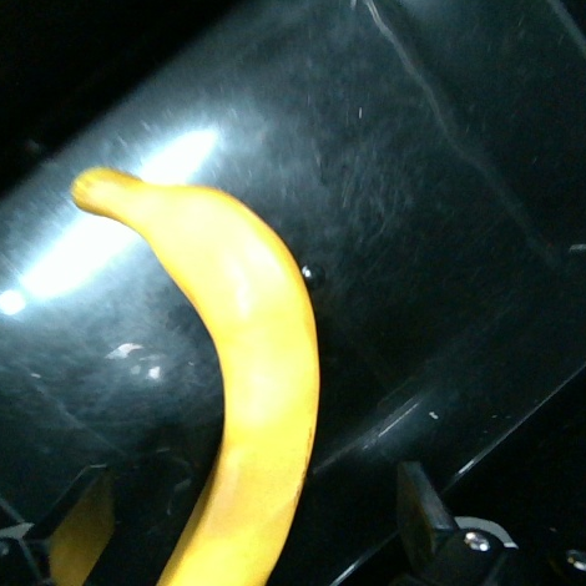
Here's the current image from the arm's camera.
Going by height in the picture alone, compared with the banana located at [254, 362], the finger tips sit lower.
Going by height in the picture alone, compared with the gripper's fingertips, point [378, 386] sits higher.
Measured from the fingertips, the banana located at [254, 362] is 4.1 centimeters away.
